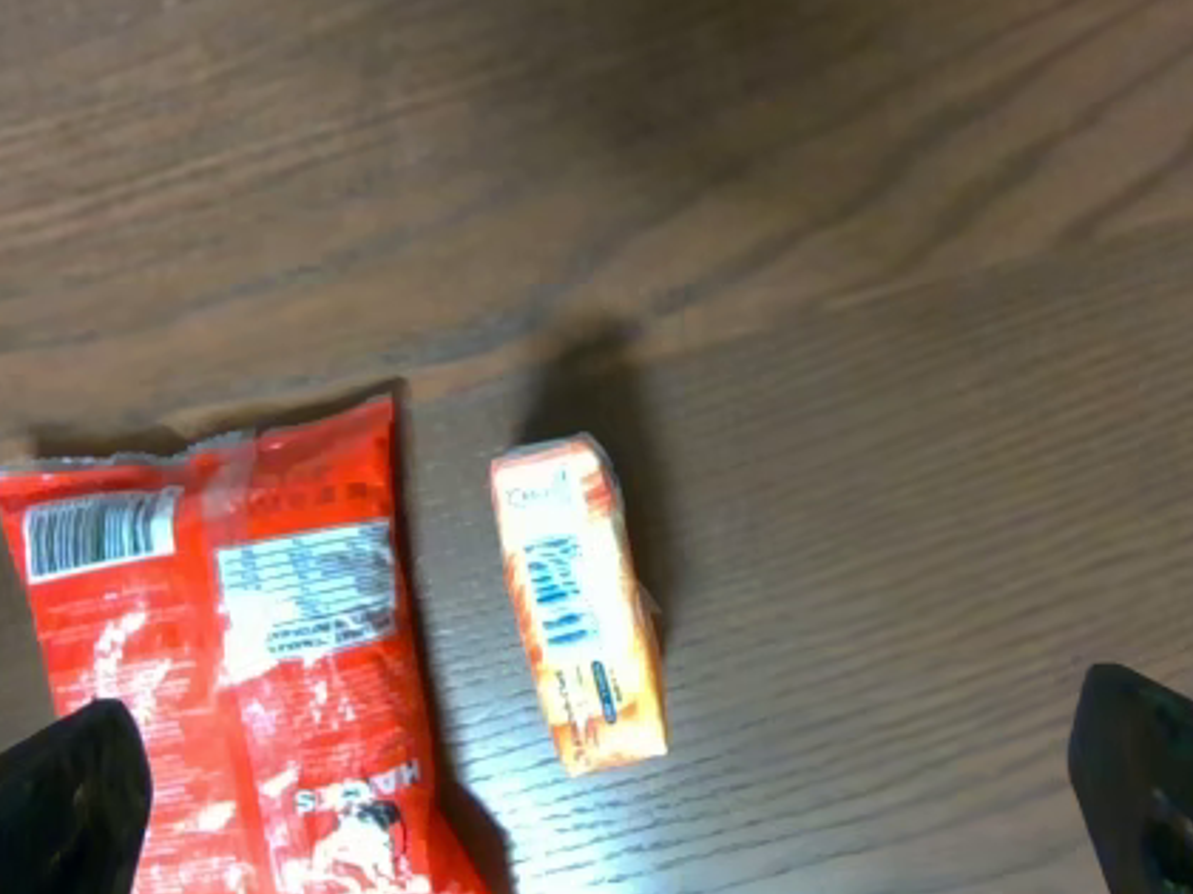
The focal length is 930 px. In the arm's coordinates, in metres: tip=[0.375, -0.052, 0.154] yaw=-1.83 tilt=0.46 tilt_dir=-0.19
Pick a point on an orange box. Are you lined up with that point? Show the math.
Orange box: at (572, 583)
Where the gripper would land: (605, 598)
Gap right in the picture ≈ -0.007 m
Gap up in the picture ≈ 0.003 m
Picture right, in the arm's axes = (cos(yaw), sin(yaw)) = (cos(-1.83), sin(-1.83)) = (-0.256, -0.967)
Picture up, in the arm's axes = (-sin(yaw), cos(yaw)) = (0.967, -0.256)
Move = gap right × picture right + gap up × picture up = -0.007 × (-0.256, -0.967) + 0.003 × (0.967, -0.256) = (0.005, 0.006) m
Target = tip + move = (0.375, -0.052) + (0.005, 0.006) = (0.380, -0.046) m
Distance to move = √(0.005² + 0.006²) = 0.008 m
Lined up (within 0.02 m)? 0.008 < 0.02, so yes
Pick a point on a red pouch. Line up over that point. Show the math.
Red pouch: at (205, 560)
Where the gripper would land: (605, 598)
Gap right in the picture ≈ -0.101 m
Gap up in the picture ≈ 0.005 m
Picture right, in the arm's axes = (cos(yaw), sin(yaw)) = (cos(-1.83), sin(-1.83)) = (-0.256, -0.967)
Picture up, in the arm's axes = (-sin(yaw), cos(yaw)) = (0.967, -0.256)
Move = gap right × picture right + gap up × picture up = -0.101 × (-0.256, -0.967) + 0.005 × (0.967, -0.256) = (0.031, 0.096) m
Target = tip + move = (0.375, -0.052) + (0.031, 0.096) = (0.406, 0.044) m
Distance to move = √(0.031² + 0.096²) = 0.101 m
Already lined up (within 0.02 m)? 0.101 ≥ 0.02, so no
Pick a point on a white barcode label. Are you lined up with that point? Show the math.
White barcode label: at (92, 532)
Where the gripper would land: (605, 598)
Gap right in the picture ≈ -0.131 m
Gap up in the picture ≈ 0.012 m
Picture right, in the arm's axes = (cos(yaw), sin(yaw)) = (cos(-1.83), sin(-1.83)) = (-0.256, -0.967)
Picture up, in the arm's axes = (-sin(yaw), cos(yaw)) = (0.967, -0.256)
Move = gap right × picture right + gap up × picture up = -0.131 × (-0.256, -0.967) + 0.012 × (0.967, -0.256) = (0.045, 0.124) m
Target = tip + move = (0.375, -0.052) + (0.045, 0.124) = (0.420, 0.072) m
Distance to move = √(0.045² + 0.124²) = 0.132 m
Lined up (within 0.02 m)? 0.132 ≥ 0.02, so no
